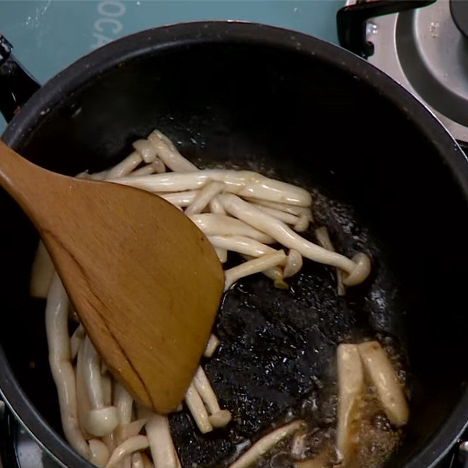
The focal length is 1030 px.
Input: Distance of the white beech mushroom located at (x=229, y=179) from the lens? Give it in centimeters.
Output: 43.1 centimetres.
